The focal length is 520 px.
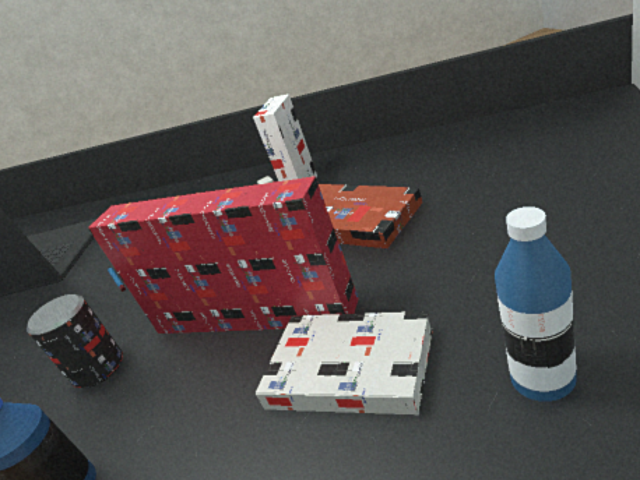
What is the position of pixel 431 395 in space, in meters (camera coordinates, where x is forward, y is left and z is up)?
(0.530, -0.115, -0.161)

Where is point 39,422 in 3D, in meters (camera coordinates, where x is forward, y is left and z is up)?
(0.531, 0.275, -0.180)

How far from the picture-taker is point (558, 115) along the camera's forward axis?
96.0cm

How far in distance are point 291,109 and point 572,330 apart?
26.62 inches

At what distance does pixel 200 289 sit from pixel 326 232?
0.195 m

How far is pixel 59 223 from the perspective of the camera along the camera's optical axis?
4.186 feet

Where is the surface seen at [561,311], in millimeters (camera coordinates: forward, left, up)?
(425, -202, -60)

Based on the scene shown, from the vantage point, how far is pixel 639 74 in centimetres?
93.6

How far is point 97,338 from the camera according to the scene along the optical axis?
705 millimetres

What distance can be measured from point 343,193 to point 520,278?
510mm

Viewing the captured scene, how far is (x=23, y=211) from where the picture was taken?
1409 millimetres

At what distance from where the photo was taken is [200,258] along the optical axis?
0.656 m

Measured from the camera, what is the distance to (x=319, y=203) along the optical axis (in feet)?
1.977

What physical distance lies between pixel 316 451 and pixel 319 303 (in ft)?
0.602

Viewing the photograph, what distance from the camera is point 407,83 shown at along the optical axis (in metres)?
1.059

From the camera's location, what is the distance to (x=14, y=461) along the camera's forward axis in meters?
0.512

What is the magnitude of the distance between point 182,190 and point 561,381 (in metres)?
0.954
